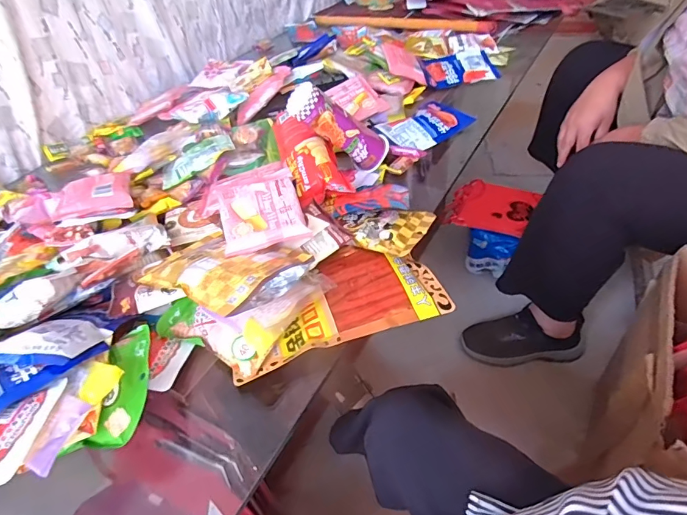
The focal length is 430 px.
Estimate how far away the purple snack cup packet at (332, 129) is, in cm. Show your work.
Edge pixels: (290, 93), (383, 161)
Physical size ≈ 17.9 cm
Size in pixels = √((383 - 290)² + (161 - 93)²) = 115 px
Distance = focal length · physical size / size in pixels = 430 · 17.9 / 115 = 66.9 cm
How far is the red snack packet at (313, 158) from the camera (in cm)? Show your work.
Edge pixels: (282, 111), (323, 201)
Physical size ≈ 15.2 cm
Size in pixels = √((323 - 282)² + (201 - 111)²) = 99 px
Distance = focal length · physical size / size in pixels = 430 · 15.2 / 99 = 66.0 cm
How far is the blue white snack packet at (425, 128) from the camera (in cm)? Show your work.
Edge pixels: (375, 127), (475, 119)
Physical size ≈ 18.9 cm
Size in pixels = √((475 - 375)² + (127 - 119)²) = 100 px
Distance = focal length · physical size / size in pixels = 430 · 18.9 / 100 = 81.3 cm
